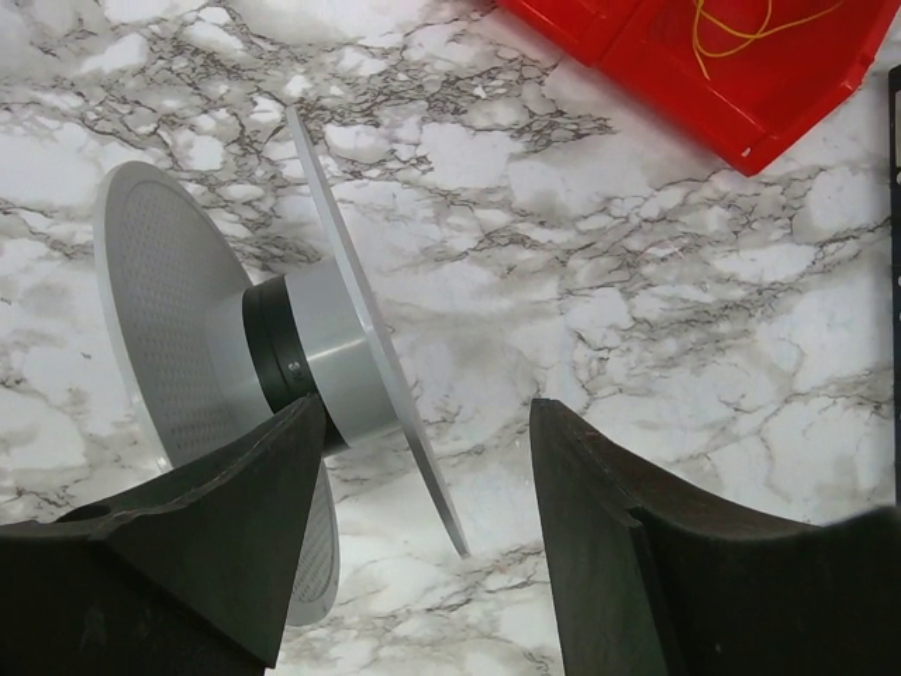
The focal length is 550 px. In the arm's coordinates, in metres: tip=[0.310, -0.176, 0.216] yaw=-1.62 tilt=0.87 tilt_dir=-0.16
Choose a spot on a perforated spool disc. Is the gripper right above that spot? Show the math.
Perforated spool disc: at (166, 266)
Going straight down, the gripper lands at: (403, 370)
Error right in the image ≈ -0.086 m
Error up in the image ≈ 0.045 m
Image right, in the arm's axes = (cos(yaw), sin(yaw)) = (cos(-1.62), sin(-1.62)) = (-0.049, -0.999)
Image up, in the arm's axes = (-sin(yaw), cos(yaw)) = (0.999, -0.049)
Move = error right * image right + error up * image up = -0.086 * (-0.049, -0.999) + 0.045 * (0.999, -0.049) = (0.049, 0.084) m
New position = tip + move = (0.310, -0.176) + (0.049, 0.084) = (0.359, -0.092) m
Length of the move = sqrt(0.049^2 + 0.084^2) = 0.097 m
Lined up (within 0.02 m)? 0.097 >= 0.02, so no
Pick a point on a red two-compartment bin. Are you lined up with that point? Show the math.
Red two-compartment bin: at (767, 92)
Going straight down, the gripper lands at: (403, 370)
Error right in the image ≈ 0.234 m
Error up in the image ≈ 0.180 m
Image right, in the arm's axes = (cos(yaw), sin(yaw)) = (cos(-1.62), sin(-1.62)) = (-0.049, -0.999)
Image up, in the arm's axes = (-sin(yaw), cos(yaw)) = (0.999, -0.049)
Move = error right * image right + error up * image up = 0.234 * (-0.049, -0.999) + 0.180 * (0.999, -0.049) = (0.168, -0.243) m
New position = tip + move = (0.310, -0.176) + (0.168, -0.243) = (0.478, -0.419) m
Length of the move = sqrt(0.168^2 + (-0.243)^2) = 0.295 m
Lined up (within 0.02 m)? 0.295 >= 0.02, so no
